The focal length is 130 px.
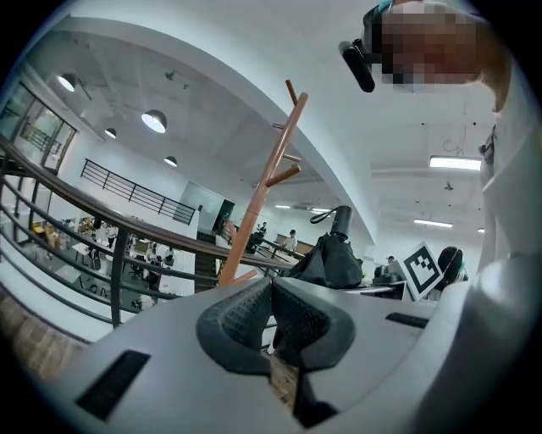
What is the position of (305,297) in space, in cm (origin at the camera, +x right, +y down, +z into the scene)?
(2.3, 5.3, 7.2)

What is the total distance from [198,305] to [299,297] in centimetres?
6.1

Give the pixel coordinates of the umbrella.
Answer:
[333, 258]

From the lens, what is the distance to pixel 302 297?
72 mm

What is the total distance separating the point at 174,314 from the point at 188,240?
820 millimetres

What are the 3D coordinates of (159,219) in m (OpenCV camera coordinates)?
(-4.549, 0.169, 4.314)

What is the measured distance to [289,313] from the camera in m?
0.079

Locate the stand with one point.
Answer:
(253, 203)

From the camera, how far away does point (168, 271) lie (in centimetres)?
64.8

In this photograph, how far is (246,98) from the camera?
836mm

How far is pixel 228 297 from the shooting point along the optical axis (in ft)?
0.226

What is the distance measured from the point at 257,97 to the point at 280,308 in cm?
124.6

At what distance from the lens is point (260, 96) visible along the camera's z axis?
787 mm

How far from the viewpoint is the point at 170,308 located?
0.167 ft

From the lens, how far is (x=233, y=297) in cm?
7.0

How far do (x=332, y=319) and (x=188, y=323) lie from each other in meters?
0.072
